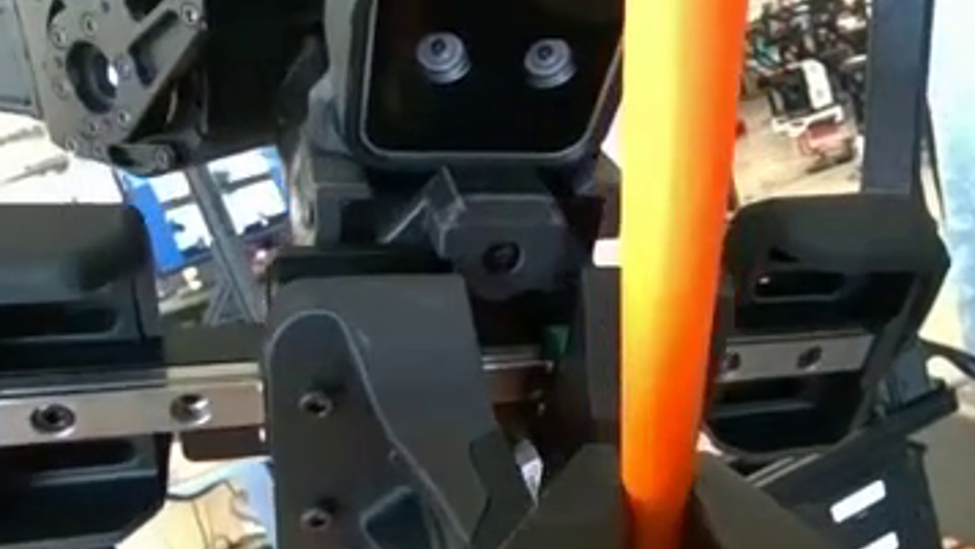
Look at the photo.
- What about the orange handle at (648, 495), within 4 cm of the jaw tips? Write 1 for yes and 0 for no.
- 1
